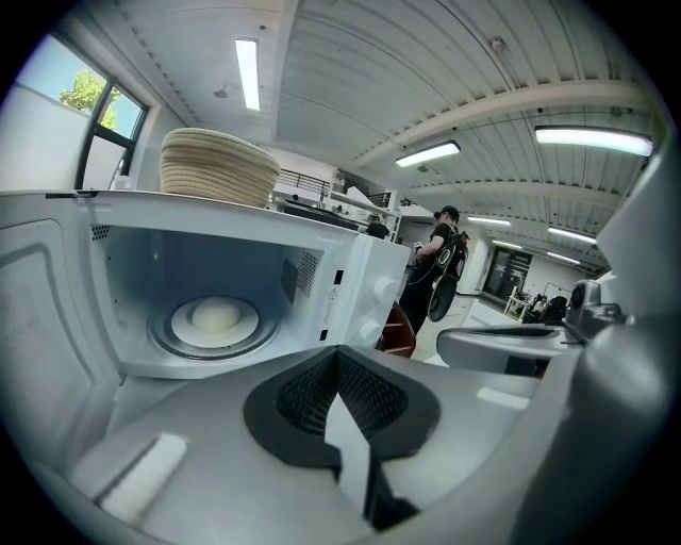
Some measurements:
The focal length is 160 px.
(1) From the camera, how far is pixel (311, 226)? [feet] Digits only.
Solution: 0.6
(2) Please determine whether pixel (318, 148) is closer to the camera than pixel (326, 125).
Solution: no
(3) Camera-to-pixel (351, 301) range? [feet] Digits only.
Solution: 0.7
